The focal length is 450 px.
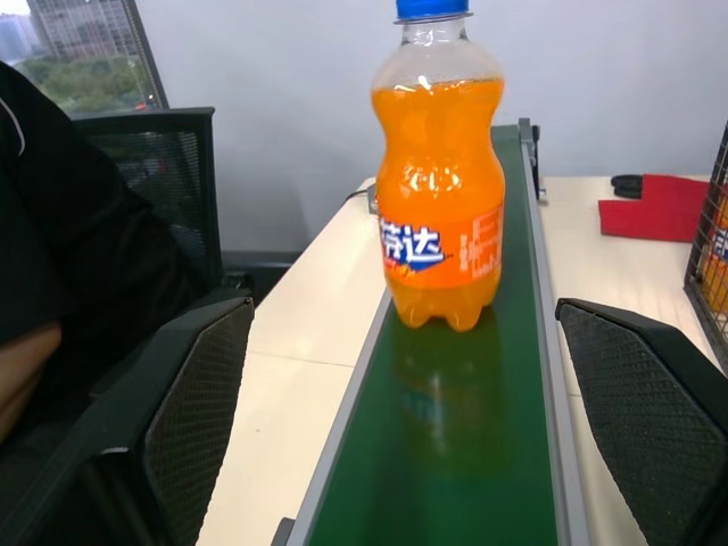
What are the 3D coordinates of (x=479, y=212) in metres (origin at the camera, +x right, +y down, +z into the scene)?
(0.054, -0.029, 0.209)

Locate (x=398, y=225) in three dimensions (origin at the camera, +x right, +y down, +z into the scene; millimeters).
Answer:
(17, -24, 218)

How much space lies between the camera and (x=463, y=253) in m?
0.214

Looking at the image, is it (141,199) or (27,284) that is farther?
(141,199)

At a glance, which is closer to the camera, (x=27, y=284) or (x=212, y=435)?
(x=212, y=435)

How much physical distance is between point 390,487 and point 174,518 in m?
0.112

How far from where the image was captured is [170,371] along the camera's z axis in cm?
6.5

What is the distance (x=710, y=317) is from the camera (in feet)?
1.064

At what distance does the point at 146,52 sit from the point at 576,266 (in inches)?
39.40

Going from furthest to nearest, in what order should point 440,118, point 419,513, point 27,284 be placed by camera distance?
1. point 27,284
2. point 440,118
3. point 419,513

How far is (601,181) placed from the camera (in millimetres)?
569

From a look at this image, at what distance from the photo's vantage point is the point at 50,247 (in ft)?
1.858

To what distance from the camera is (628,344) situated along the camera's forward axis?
2.99 inches

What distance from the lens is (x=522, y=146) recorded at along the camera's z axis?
50.5cm

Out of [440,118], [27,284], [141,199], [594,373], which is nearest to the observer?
[594,373]

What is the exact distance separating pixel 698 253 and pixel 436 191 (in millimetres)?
261

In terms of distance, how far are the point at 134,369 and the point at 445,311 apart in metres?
0.177

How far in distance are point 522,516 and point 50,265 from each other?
58.2cm

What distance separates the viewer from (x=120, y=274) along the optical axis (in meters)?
0.666

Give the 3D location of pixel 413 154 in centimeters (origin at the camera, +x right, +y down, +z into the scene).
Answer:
(2.3, -5.5, 20.7)

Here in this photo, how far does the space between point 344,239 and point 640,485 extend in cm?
48.4

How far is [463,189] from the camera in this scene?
0.206m
